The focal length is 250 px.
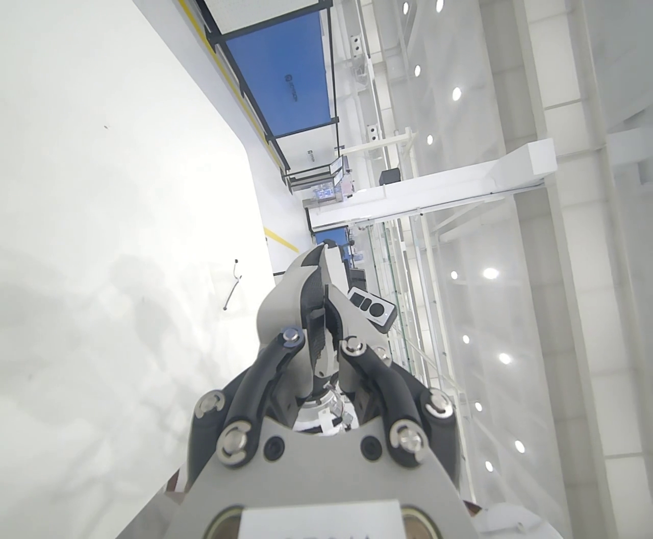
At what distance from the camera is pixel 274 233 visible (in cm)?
247.0

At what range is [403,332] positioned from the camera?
4940 mm

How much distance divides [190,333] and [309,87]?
2.433 m

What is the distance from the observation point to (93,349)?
0.607 feet

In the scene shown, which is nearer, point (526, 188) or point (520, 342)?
point (526, 188)

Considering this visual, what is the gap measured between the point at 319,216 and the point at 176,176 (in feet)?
10.452

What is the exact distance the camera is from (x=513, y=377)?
9.360 feet

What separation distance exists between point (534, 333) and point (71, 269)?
3451mm

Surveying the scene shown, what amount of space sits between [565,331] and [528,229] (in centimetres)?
105.7

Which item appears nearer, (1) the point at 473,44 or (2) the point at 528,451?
(1) the point at 473,44

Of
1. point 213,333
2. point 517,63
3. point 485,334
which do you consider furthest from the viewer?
point 485,334

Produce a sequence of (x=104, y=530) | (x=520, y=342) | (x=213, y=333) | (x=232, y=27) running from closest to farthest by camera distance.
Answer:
(x=104, y=530), (x=213, y=333), (x=232, y=27), (x=520, y=342)

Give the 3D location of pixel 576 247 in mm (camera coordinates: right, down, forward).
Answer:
(2077, -298, 1818)

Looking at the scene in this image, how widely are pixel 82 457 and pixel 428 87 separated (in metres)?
4.732

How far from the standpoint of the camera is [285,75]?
6.009 ft

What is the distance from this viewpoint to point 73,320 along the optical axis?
0.174 meters

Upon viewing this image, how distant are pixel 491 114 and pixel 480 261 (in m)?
1.713

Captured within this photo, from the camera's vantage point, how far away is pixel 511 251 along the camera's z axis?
2618 mm

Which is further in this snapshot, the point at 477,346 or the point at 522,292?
the point at 477,346

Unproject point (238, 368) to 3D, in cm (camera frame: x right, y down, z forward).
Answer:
(-14.0, 14.5, 40.2)

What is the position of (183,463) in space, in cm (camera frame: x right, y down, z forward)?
(-14.9, 19.5, 24.8)

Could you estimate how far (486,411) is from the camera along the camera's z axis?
136.90 inches

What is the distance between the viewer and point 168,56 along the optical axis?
34.5cm
